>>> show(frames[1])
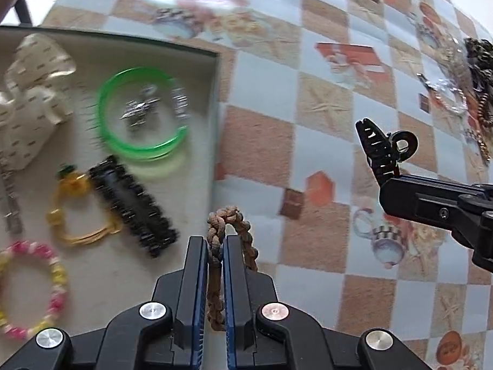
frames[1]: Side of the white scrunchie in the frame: left.
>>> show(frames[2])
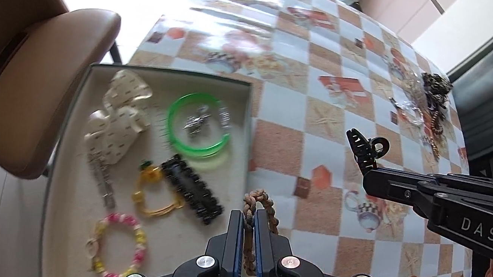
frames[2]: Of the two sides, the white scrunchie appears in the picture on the left.
